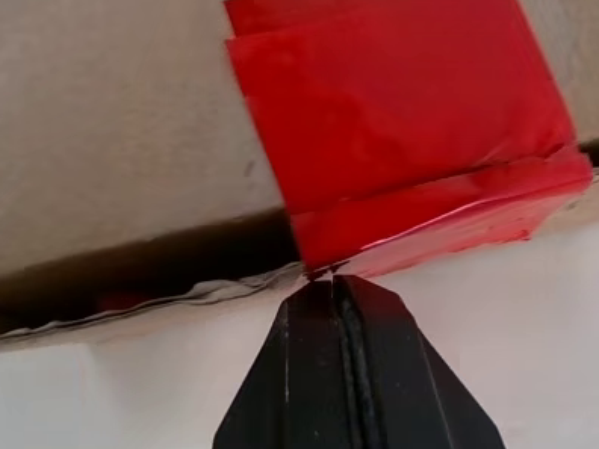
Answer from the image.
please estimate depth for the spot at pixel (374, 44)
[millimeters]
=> 92
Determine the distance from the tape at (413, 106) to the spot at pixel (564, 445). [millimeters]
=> 92
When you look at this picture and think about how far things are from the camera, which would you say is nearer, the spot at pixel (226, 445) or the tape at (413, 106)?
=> spot at pixel (226, 445)
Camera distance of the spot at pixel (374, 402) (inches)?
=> 2.5
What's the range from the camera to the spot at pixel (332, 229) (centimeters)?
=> 8.0
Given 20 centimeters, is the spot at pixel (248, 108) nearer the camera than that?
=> yes
